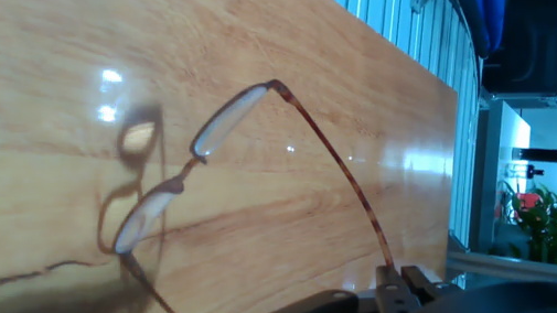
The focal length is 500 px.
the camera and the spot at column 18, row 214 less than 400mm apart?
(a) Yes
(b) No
(a)
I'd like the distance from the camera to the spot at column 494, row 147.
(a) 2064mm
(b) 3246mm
(a)
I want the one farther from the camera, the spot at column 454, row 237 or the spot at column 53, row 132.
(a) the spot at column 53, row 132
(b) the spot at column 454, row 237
(b)
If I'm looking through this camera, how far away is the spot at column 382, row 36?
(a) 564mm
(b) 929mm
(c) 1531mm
(a)
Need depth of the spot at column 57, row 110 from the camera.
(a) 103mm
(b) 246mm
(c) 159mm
(b)
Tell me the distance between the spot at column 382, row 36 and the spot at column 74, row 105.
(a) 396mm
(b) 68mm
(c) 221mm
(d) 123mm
(a)
